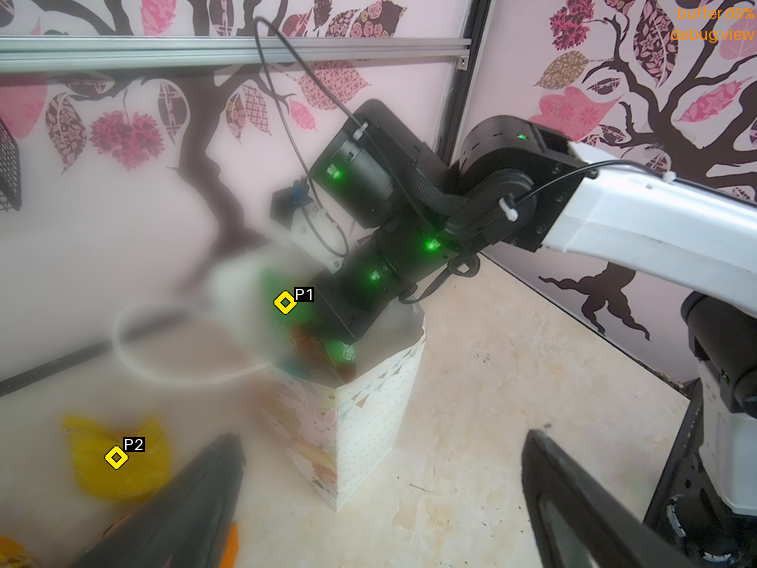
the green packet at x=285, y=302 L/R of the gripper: left
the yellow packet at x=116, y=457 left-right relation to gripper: left
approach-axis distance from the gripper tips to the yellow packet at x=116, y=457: 18.2 cm
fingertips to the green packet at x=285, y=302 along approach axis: 24.2 cm
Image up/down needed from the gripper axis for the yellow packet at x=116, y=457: down
